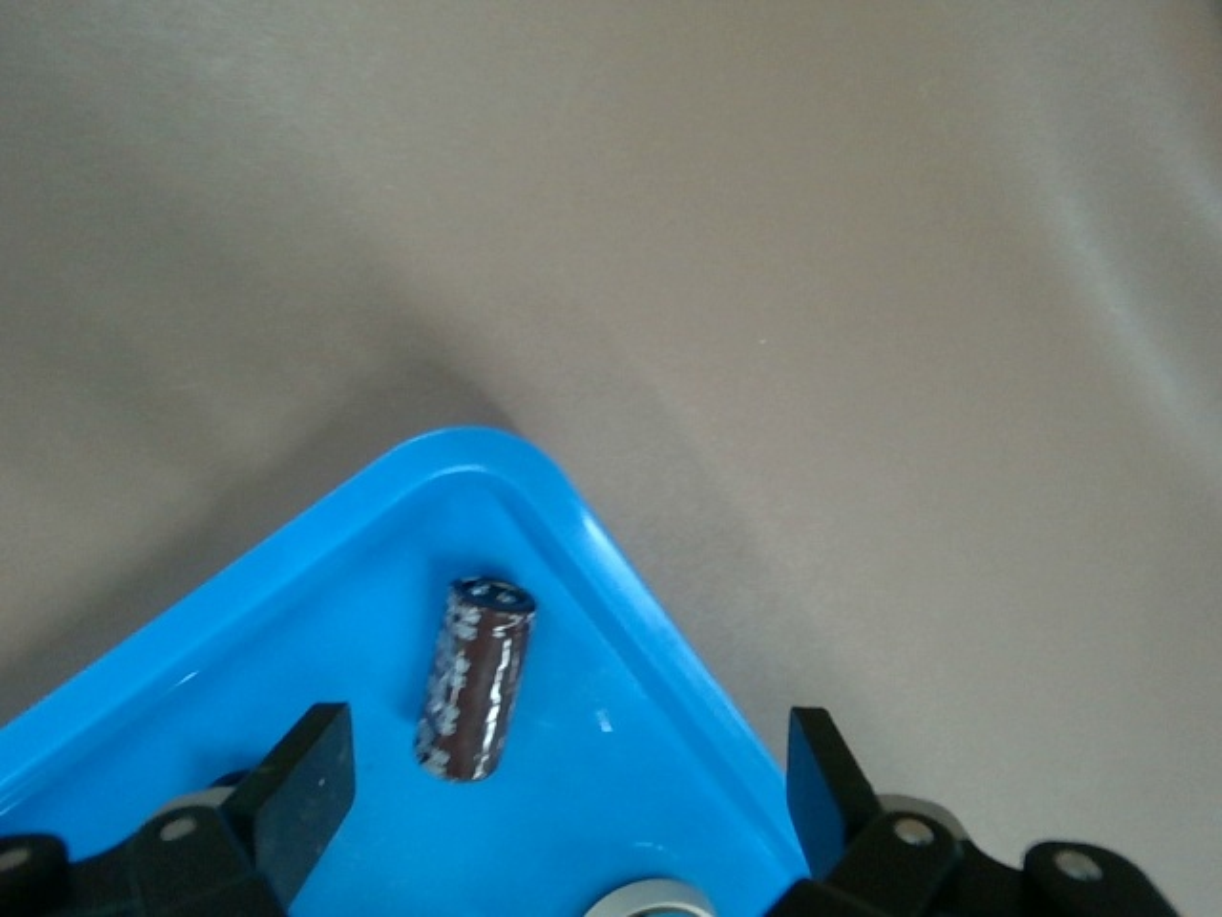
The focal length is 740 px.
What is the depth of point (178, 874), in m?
0.09
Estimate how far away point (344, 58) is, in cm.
21.8
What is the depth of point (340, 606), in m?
0.25
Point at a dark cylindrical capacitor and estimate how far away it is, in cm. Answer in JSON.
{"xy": [489, 612], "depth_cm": 22.7}
